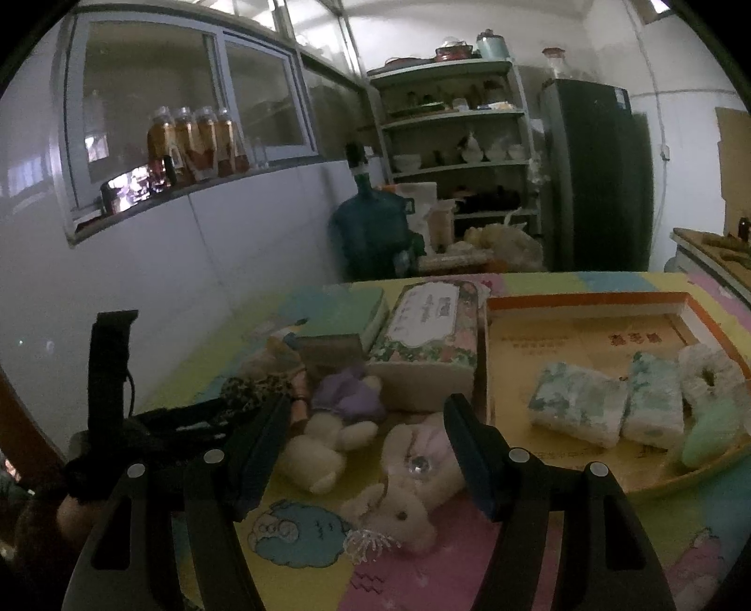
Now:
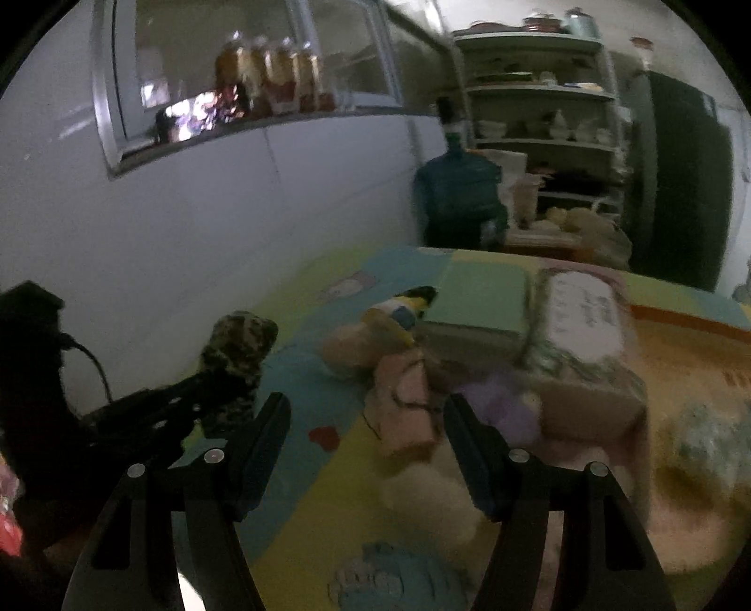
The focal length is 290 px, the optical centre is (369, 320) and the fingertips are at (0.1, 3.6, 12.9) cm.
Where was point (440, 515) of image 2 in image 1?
[309, 466]
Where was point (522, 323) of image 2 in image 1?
[371, 328]
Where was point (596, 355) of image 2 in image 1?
[423, 340]
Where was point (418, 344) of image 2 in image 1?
[302, 359]
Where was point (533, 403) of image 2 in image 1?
[373, 383]
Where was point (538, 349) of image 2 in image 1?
[376, 344]
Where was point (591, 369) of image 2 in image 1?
[416, 351]
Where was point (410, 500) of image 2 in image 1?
[291, 459]
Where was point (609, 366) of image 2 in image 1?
[433, 346]
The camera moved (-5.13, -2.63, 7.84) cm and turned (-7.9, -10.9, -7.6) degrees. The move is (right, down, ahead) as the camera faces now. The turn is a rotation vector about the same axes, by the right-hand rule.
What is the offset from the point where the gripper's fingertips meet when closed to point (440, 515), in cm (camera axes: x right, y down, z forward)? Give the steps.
Same point in image 1: (309, 466)
Lens distortion: too large to triangulate
Depth by eye ≈ 11.5 cm
Right of the camera ≈ 3.5 cm
Down from the camera ≈ 9.5 cm
From the fingertips = (right, down, depth) − fingertips = (3.5, 9.5, 11.5) − (0.1, 3.6, 12.9) = (3.4, 5.9, -1.4) cm
If I closed now, would that point be between the fingertips? no
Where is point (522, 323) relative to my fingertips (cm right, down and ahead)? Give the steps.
Same point in image 1: (371, 328)
Lens distortion: too large to triangulate
Depth by eye ≈ 15.9 cm
Right of the camera ≈ 9.3 cm
Down from the camera ≈ 0.2 cm
From the fingertips = (right, down, depth) − fingertips = (9.3, 0.2, 15.9) − (0.1, 3.6, 12.9) = (9.2, -3.4, 3.0) cm
If I closed now, would that point be between the fingertips? no
